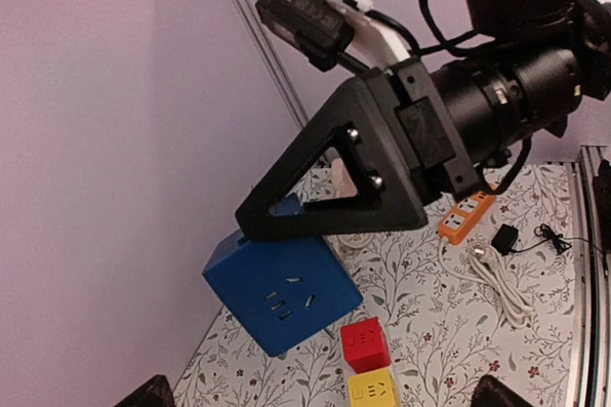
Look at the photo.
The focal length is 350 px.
Would it be incorrect to say the yellow plug cube seen at [371, 390] sits farther from the lens than the blue cube-shaped plastic plug?
no
In a re-render with exponential distance fog, which would show weaker contrast, the blue cube-shaped plastic plug or the yellow plug cube seen at [371, 390]?
the yellow plug cube
Which is safer from a crop that removes the top part of the photo, the blue cube-shaped plastic plug or the yellow plug cube seen at [371, 390]?
the yellow plug cube
